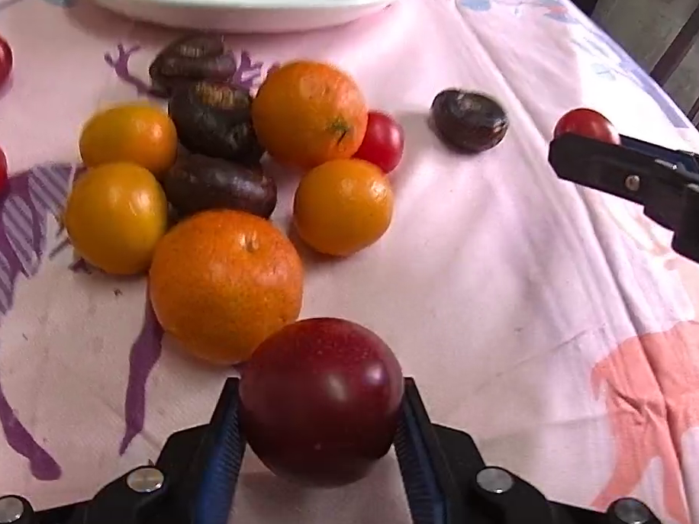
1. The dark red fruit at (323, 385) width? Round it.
4cm
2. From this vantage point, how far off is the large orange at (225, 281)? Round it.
12cm
